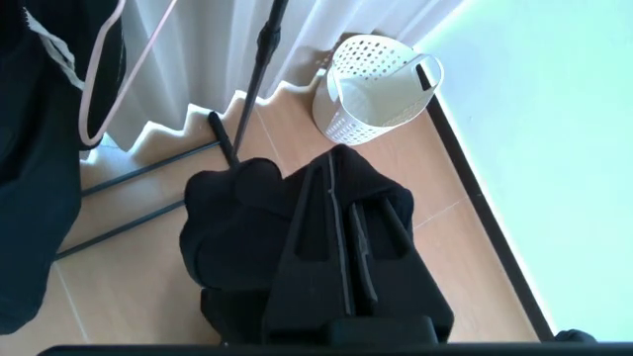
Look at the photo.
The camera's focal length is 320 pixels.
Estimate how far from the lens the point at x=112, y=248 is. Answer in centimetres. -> 108 cm
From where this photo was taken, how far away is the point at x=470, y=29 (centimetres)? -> 128 cm
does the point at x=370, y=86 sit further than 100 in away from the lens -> Nope
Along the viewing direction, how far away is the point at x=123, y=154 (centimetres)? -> 115 cm
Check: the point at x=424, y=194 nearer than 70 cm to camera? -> Nope
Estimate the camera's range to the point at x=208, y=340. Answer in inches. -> 44 in
